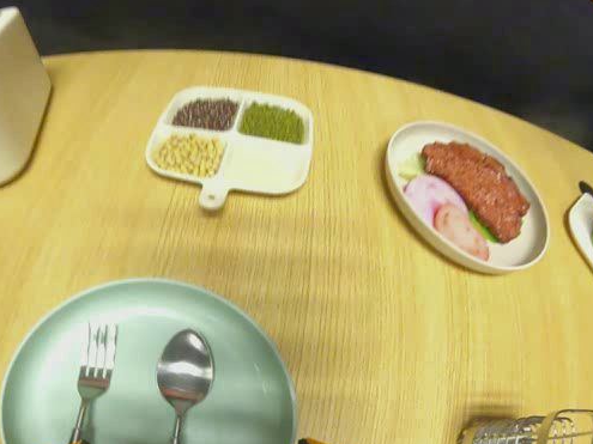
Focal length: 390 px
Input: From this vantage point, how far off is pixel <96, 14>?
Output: Around 50.7 cm.
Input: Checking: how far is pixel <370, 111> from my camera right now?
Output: Roughly 49.2 cm from the viewpoint.
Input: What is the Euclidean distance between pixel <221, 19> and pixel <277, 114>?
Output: Close to 26.0 cm.
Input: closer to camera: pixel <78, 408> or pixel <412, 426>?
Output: Pretty sure it's pixel <78, 408>.
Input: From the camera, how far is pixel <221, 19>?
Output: About 53.4 cm.
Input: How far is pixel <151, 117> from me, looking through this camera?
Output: 42.0 cm or so.
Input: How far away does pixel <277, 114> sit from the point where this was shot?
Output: Its depth is about 43.4 cm.
